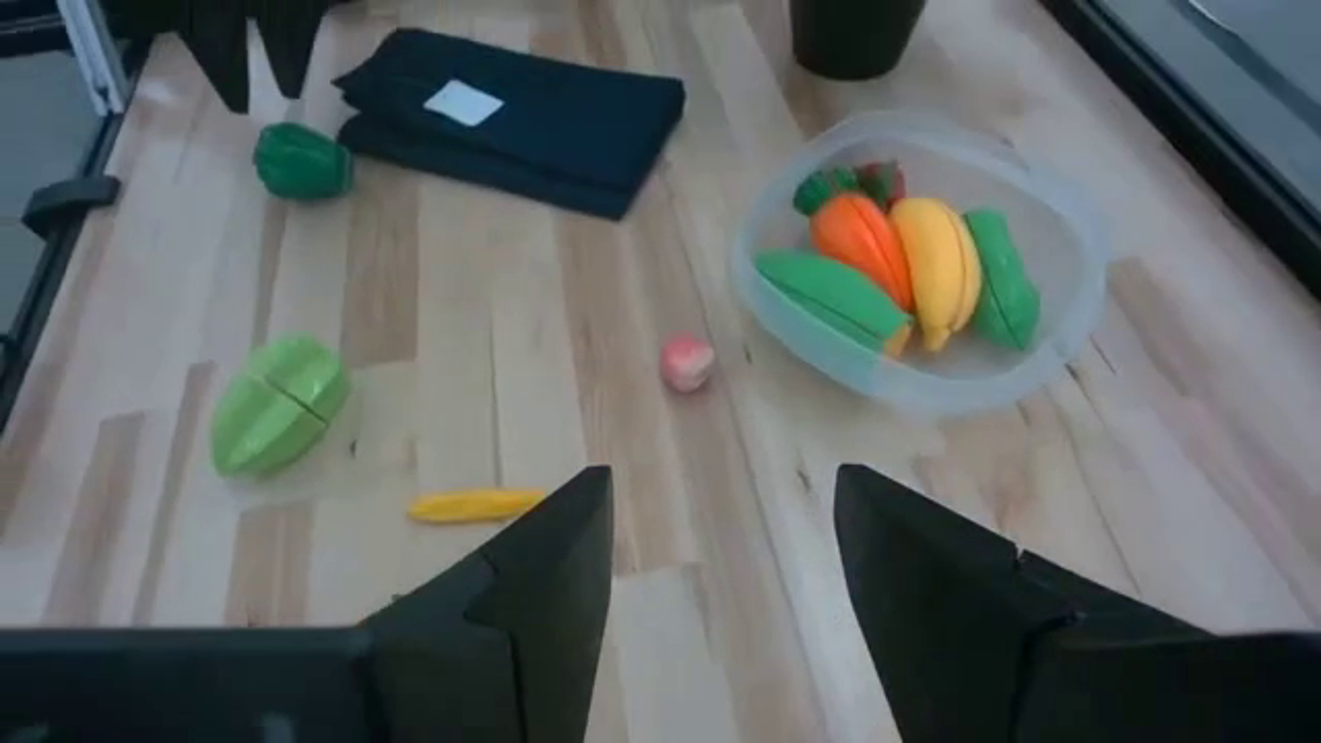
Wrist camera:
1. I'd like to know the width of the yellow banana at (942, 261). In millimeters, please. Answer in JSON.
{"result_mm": 33}
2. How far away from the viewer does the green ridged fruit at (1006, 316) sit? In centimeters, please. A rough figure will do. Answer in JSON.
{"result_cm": 34}
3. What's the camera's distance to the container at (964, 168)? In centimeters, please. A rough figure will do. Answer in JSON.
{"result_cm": 38}
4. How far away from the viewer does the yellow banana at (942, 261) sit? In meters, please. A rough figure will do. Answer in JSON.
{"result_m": 0.34}
